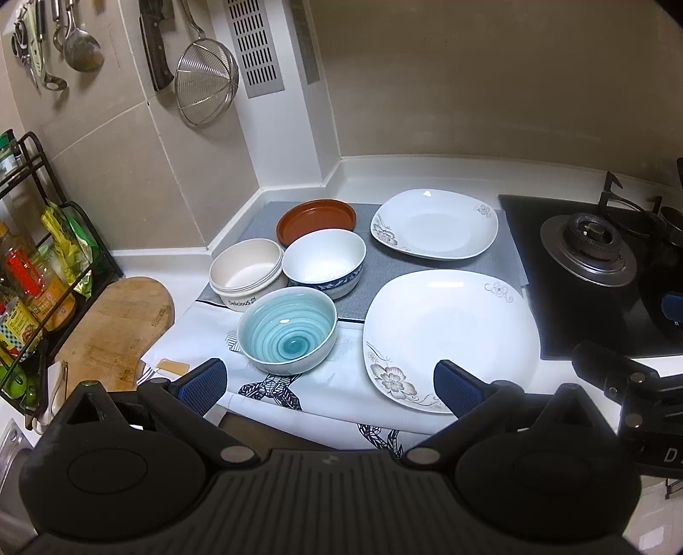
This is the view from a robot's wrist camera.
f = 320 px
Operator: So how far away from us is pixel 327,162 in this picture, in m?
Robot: 0.629
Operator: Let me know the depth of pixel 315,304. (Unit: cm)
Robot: 38.4
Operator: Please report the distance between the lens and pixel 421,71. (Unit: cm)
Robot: 52.2
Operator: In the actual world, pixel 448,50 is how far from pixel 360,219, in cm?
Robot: 40.5
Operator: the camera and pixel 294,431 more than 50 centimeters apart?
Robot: No.
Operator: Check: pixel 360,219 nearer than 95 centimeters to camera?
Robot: Yes.
